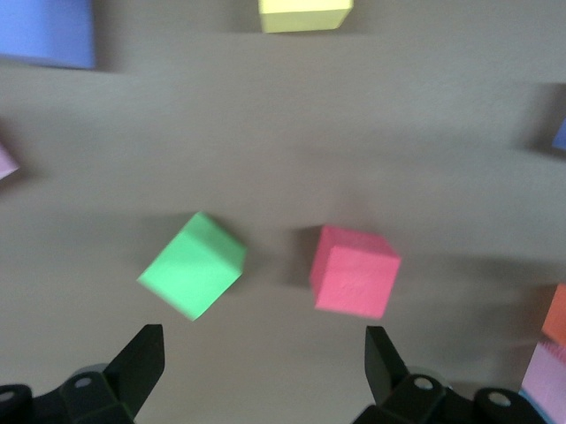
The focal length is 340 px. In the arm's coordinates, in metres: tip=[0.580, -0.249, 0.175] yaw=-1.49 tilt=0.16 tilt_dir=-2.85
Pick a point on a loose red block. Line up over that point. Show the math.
Loose red block: pixel (355, 270)
Where the gripper would land: (268, 232)
Offset right in the picture ≈ 0.075 m
Offset up in the picture ≈ -0.019 m
Picture right, in the arm's axes = (cos(yaw), sin(yaw)) = (cos(-1.49), sin(-1.49)) = (0.081, -0.997)
Picture up, in the arm's axes = (-sin(yaw), cos(yaw)) = (0.997, 0.081)
Move = offset right × picture right + offset up × picture up = 0.075 × (0.081, -0.997) + (-0.019) × (0.997, 0.081) = (-0.013, -0.076) m
Target = tip + move = (0.580, -0.249) + (-0.013, -0.076) = (0.567, -0.325) m
Distance to move = √((-0.013)² + (-0.076)²) = 0.077 m
Lined up already (within 0.02 m)? 0.077 ≥ 0.02, so no
